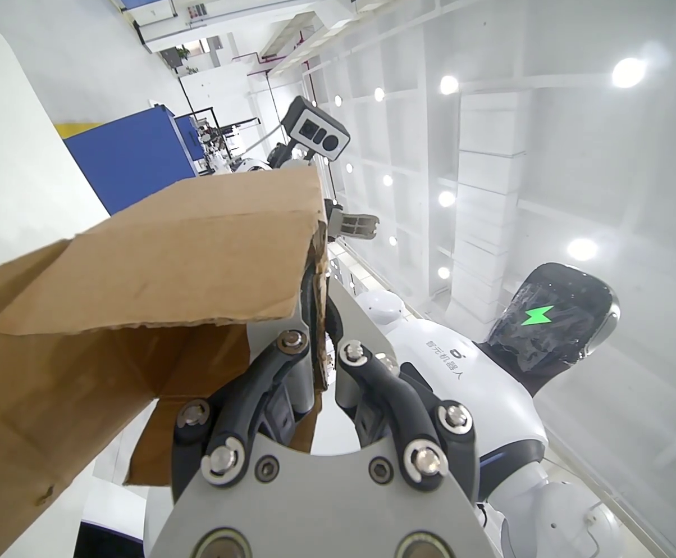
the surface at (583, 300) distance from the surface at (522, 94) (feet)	13.8
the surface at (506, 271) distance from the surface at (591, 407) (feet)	8.0
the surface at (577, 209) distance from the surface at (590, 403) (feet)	9.6
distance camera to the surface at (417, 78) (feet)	14.6
